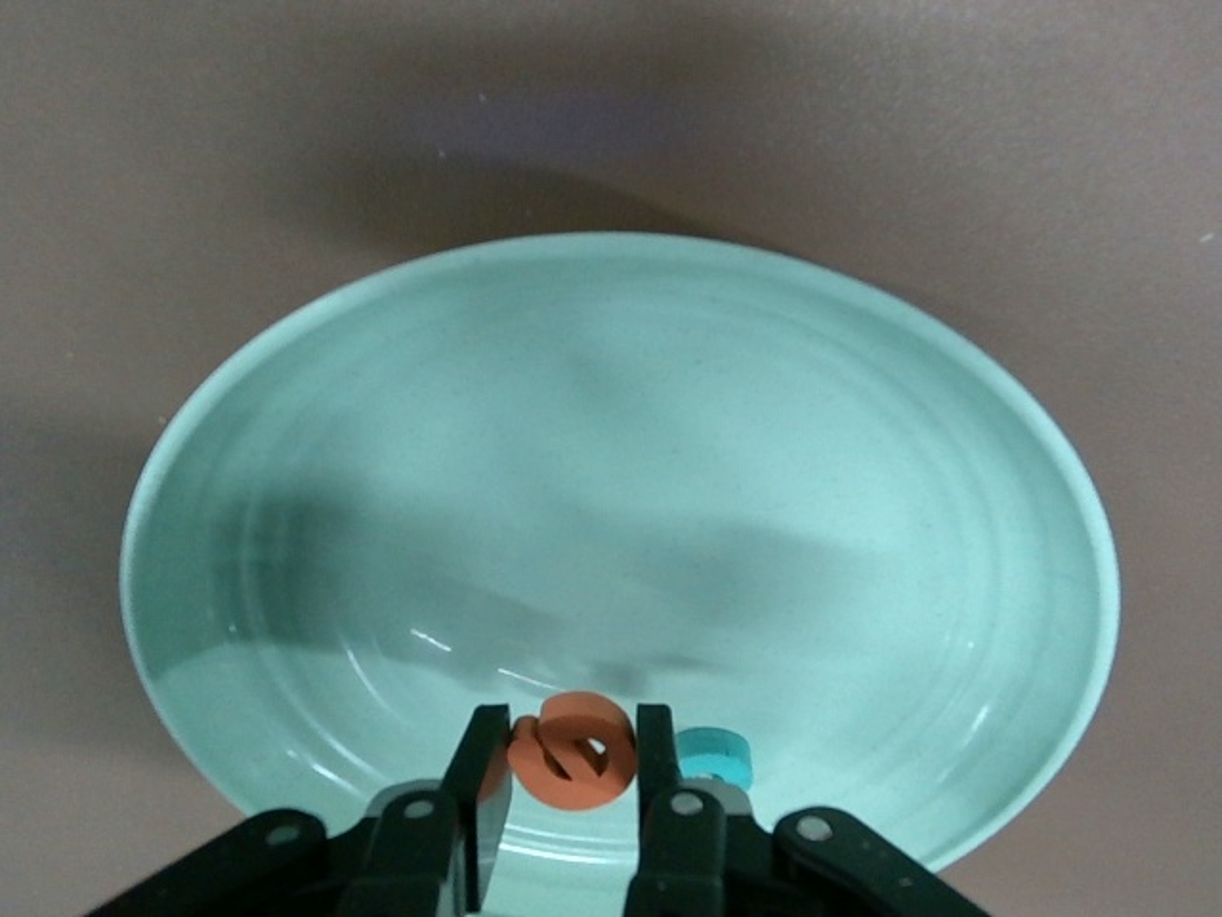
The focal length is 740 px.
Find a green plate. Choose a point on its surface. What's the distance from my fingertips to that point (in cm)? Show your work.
Where the fingertips would meet: at (570, 746), depth ≈ 16.4 cm
Green plate: at (631, 459), depth ≈ 14.6 cm
Ahead = object depth - fingertip depth = 14.6 - 16.4 = -1.8 cm
Right of the fingertips ≈ 1.3 cm
Down from the fingertips ≈ -6.4 cm
Distance = √(ahead² + right² + down²) = √((-1.8)² + 1.3² + (-6.4)²) = 6.8 cm
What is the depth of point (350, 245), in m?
0.13
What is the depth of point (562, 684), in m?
0.18
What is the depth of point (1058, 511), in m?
0.13
